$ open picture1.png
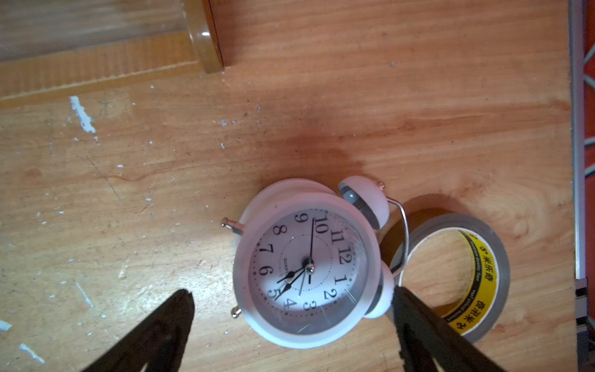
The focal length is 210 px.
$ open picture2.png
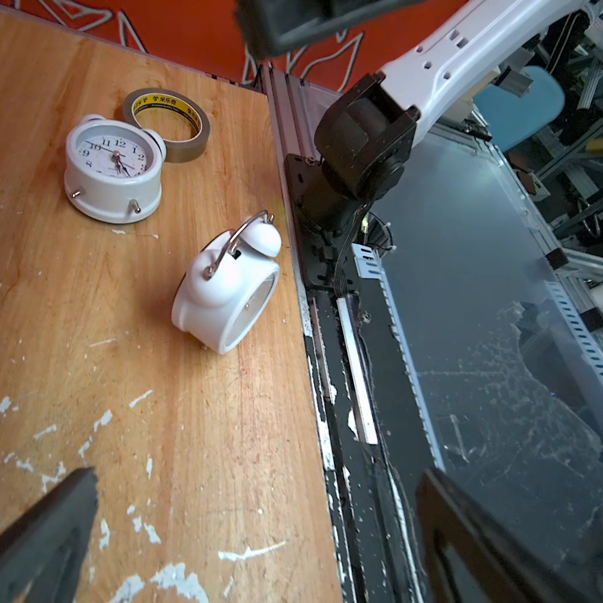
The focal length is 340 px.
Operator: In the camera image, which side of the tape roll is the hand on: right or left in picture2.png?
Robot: Right
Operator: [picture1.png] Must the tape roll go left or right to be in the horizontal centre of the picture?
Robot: Left
